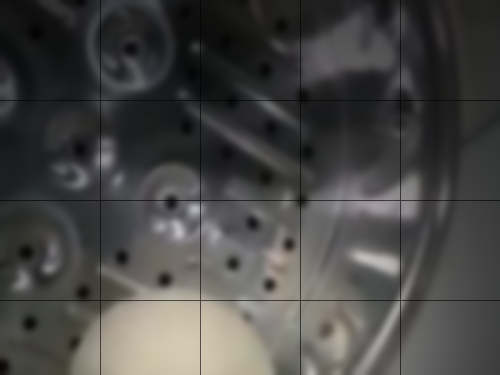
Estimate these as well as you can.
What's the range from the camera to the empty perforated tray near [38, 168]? 28.5 cm
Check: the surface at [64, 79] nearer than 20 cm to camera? nope
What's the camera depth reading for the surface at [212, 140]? 32.3 cm
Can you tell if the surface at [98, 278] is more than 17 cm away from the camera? yep
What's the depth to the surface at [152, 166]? 31.0 cm
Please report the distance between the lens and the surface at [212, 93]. 32.1 cm
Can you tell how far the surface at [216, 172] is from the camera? 32.5 cm
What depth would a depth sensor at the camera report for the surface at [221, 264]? 33.0 cm
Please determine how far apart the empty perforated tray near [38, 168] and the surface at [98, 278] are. 5.9 cm
